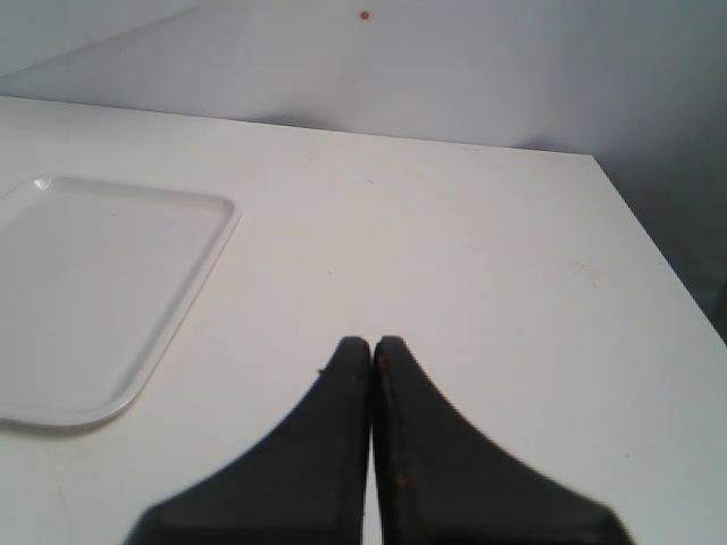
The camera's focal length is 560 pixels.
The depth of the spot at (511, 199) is 59 centimeters.
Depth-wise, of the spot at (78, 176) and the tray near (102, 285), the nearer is the tray near (102, 285).
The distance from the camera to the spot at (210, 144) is 64 centimeters.
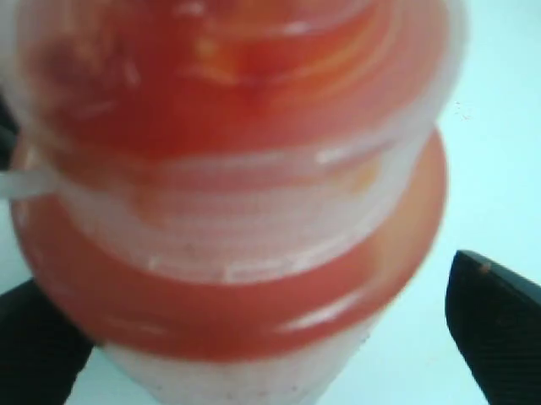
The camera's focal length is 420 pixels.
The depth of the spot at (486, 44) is 34 centimeters.
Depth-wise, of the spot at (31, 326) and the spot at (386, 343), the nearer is the spot at (31, 326).
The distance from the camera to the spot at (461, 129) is 28 centimeters.
